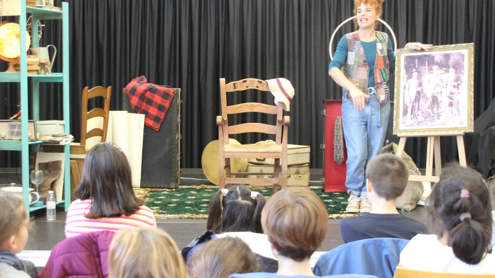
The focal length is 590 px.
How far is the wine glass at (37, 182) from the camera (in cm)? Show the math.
Edges: (39, 169), (39, 193)
Physical size ≈ 16.8 cm
Size in pixels = 193 − 169 = 24 px
Depth = focal length × physical size ÷ size in pixels = 590 × 16.8 ÷ 24 = 413.0 cm
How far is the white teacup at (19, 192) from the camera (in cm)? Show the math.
Edges: (3, 187), (36, 201)
Physical size ≈ 25.9 cm
Size in pixels = √((36 − 3)² + (201 − 187)²) = 36 px
Depth = focal length × physical size ÷ size in pixels = 590 × 25.9 ÷ 36 = 424.5 cm
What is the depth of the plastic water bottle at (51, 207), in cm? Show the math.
Edges: (51, 190), (51, 221)
Physical size ≈ 21.5 cm
Size in pixels = 221 − 190 = 31 px
Depth = focal length × physical size ÷ size in pixels = 590 × 21.5 ÷ 31 = 409.2 cm
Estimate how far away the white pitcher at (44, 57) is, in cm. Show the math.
Edges: (49, 44), (49, 74)
Physical size ≈ 21.2 cm
Size in pixels = 74 − 44 = 30 px
Depth = focal length × physical size ÷ size in pixels = 590 × 21.2 ÷ 30 = 416.9 cm
